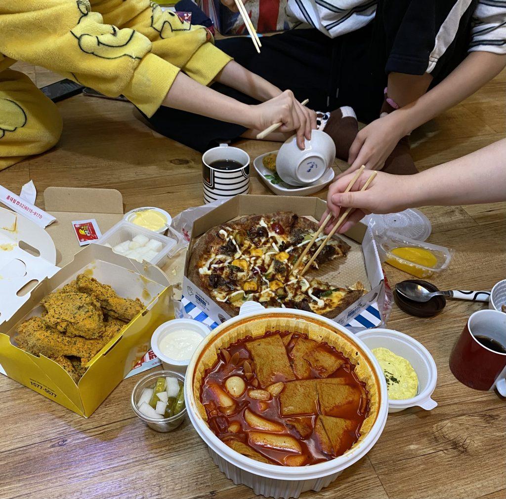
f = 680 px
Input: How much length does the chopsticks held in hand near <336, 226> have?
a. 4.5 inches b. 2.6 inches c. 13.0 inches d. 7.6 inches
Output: d
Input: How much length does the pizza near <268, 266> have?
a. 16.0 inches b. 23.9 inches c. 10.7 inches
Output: c
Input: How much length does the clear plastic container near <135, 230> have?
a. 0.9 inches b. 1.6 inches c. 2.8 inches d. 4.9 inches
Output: d
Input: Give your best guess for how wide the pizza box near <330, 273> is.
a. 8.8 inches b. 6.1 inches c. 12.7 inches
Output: c
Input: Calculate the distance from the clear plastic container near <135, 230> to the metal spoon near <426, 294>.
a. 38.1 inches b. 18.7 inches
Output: b
